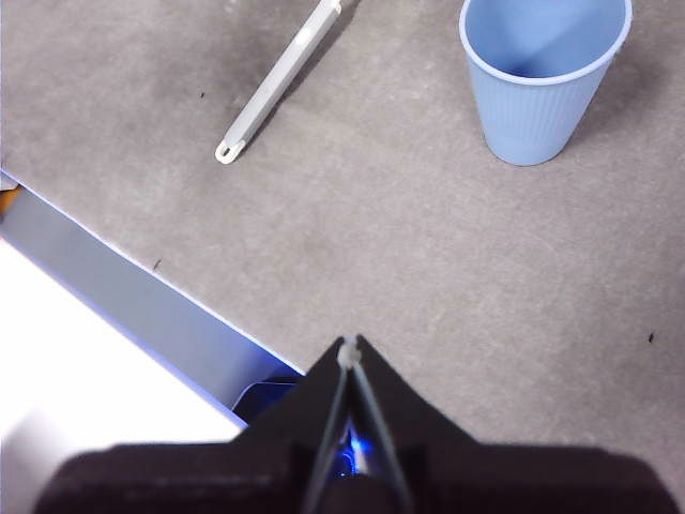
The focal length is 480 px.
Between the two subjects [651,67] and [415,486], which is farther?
[651,67]

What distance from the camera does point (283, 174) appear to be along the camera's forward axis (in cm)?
38.7

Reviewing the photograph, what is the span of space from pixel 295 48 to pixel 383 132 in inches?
4.28

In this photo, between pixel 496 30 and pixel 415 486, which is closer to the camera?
pixel 415 486

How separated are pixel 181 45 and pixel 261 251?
235 mm

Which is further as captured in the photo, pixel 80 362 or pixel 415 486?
pixel 80 362

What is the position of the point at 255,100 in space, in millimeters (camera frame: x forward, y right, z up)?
(400, -79, 129)

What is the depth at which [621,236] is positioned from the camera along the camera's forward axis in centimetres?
30.7

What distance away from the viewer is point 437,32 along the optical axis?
1.286ft

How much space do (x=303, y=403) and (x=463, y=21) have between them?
227 millimetres

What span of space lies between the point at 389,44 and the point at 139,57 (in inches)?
9.69

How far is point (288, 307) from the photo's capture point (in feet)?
1.15

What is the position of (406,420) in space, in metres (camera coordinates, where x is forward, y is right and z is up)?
(0.087, 0.010, -0.030)

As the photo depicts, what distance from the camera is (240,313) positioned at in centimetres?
35.8

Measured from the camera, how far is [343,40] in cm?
41.3

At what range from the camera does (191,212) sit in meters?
0.40

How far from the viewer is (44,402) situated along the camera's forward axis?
0.37 m
